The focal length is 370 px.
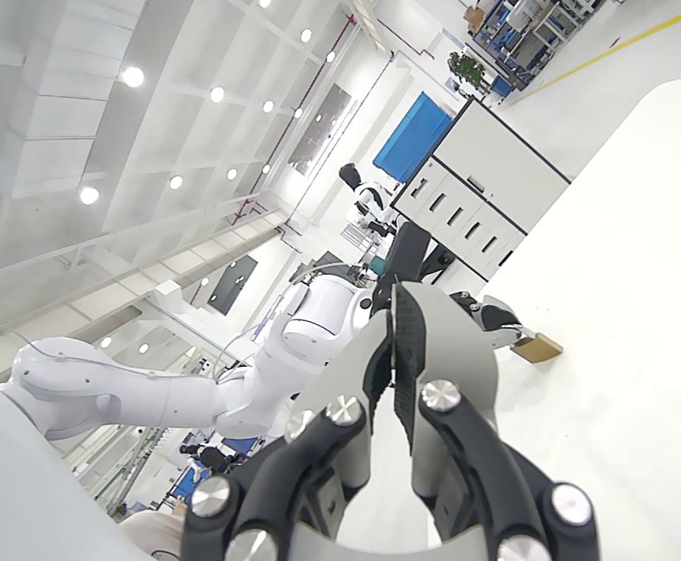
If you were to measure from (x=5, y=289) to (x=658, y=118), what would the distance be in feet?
17.271

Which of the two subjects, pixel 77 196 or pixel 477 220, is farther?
pixel 77 196

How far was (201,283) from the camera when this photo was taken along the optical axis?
6.261 meters

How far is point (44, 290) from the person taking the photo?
4380 mm

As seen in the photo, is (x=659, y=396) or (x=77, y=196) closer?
(x=659, y=396)

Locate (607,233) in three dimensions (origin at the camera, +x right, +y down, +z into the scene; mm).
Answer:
(314, -57, 403)

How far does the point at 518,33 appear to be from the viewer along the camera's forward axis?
17.235 ft

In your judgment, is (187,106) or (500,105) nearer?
(187,106)

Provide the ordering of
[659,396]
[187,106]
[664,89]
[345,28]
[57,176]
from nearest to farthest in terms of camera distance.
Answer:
[659,396] → [664,89] → [57,176] → [187,106] → [345,28]

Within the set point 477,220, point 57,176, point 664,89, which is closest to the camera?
point 664,89

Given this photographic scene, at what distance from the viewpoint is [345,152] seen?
244.81 inches

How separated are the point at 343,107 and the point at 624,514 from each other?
6673 millimetres

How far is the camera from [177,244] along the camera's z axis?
6057mm

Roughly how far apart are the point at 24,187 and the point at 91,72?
1208 millimetres

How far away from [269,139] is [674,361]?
22.145 ft

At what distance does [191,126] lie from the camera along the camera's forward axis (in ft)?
15.944

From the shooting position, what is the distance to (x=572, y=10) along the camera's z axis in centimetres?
503.9

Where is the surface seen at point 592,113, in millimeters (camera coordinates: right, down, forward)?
(2137, -1432, 2964)

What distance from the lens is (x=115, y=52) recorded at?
339.3 centimetres

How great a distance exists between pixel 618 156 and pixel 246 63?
556.9cm

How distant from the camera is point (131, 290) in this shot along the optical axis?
5267 millimetres

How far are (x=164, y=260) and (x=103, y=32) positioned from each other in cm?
327.5

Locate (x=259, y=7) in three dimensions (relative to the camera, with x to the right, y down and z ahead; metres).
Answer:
(-0.981, -3.383, 4.706)
